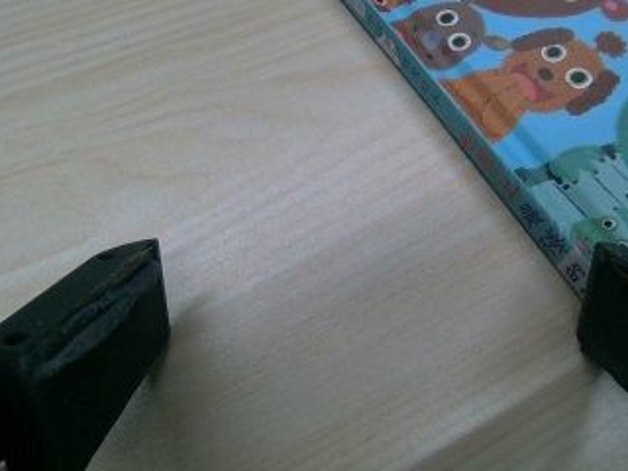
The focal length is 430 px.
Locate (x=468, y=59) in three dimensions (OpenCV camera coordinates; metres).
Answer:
(0.047, -0.053, 0.126)

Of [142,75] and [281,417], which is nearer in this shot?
[281,417]

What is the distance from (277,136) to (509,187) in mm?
66

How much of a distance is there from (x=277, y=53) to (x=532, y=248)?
9.9 centimetres

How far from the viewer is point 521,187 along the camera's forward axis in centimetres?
10.6

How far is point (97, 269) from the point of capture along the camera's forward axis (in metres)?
0.075

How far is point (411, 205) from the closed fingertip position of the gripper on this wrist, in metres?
0.018

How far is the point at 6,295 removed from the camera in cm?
10.7

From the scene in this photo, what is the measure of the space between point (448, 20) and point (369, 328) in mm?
101

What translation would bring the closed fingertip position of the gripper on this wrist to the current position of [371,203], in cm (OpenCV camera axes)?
(0.0, -1.5, 0.2)

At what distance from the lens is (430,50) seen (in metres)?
0.127

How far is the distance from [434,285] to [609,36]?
102 mm

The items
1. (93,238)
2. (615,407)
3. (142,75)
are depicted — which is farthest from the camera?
(142,75)

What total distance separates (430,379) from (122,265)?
0.068 meters

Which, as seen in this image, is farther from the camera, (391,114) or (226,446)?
(391,114)

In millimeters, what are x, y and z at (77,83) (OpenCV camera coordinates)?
(-75, -49, 138)

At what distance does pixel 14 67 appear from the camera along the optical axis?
14.3 centimetres

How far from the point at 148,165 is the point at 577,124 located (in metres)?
0.122

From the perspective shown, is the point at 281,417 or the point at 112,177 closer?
the point at 281,417

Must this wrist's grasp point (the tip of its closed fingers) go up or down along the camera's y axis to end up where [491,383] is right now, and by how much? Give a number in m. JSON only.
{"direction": "down", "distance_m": 0.027}

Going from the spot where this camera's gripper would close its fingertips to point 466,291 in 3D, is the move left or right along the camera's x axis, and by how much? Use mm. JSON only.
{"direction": "right", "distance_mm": 21}

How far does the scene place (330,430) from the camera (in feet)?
0.295

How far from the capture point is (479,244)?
0.353 feet

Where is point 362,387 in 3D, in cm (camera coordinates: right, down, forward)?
(1.1, 3.4, 9.3)

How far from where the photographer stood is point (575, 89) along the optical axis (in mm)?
121

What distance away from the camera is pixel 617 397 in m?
0.090

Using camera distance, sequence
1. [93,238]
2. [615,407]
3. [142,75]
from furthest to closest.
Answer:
[142,75] → [93,238] → [615,407]
